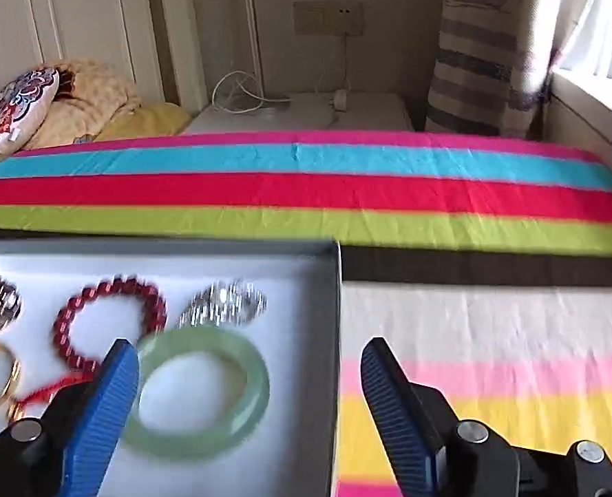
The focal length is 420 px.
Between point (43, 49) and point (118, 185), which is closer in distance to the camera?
point (118, 185)

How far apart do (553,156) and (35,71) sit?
1.12 meters

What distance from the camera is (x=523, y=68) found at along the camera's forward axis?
1.668ft

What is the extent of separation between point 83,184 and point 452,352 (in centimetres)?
40.0

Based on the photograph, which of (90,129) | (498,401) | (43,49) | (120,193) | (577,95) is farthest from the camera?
(43,49)

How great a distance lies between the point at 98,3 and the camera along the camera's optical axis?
3.093 feet

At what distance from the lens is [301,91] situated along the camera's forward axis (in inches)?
42.93

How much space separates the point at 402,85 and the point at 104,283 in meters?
1.00

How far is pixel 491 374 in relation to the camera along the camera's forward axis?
0.21 metres

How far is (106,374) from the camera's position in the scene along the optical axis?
0.295ft

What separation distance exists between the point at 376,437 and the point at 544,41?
1.841 feet

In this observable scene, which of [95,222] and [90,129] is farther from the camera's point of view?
[90,129]

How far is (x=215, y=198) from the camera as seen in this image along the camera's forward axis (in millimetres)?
374

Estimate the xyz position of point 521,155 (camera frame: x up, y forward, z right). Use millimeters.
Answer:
(103, 430, 246)

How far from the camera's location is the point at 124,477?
0.551 ft

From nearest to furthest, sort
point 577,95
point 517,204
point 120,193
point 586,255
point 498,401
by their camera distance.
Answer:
point 498,401
point 586,255
point 517,204
point 120,193
point 577,95

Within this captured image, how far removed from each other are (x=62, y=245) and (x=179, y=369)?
0.14 meters

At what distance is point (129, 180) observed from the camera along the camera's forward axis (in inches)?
16.48

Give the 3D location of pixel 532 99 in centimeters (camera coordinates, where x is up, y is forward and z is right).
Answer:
(21.2, 53.2, 33.7)

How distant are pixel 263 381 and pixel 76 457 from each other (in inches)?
5.15

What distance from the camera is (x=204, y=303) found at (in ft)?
0.82

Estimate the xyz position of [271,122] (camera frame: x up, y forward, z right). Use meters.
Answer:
(0.282, 0.920, -0.073)

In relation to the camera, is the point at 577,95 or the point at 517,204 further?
the point at 577,95
